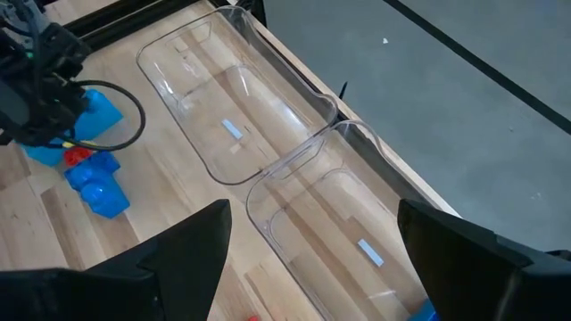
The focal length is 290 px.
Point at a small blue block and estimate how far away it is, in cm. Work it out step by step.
Location: (90, 177)
Edge pixels: (85, 160), (120, 212)
Size in the image = sqrt((120 - 85)**2 + (212 - 160)**2) = 63 px
True size ~ 8.6 cm
Depth = focal length * true size / size in the image = 290 * 8.6 / 63 = 39.6 cm
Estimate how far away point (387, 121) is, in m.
1.507
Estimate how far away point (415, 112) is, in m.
1.530
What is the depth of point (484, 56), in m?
1.702
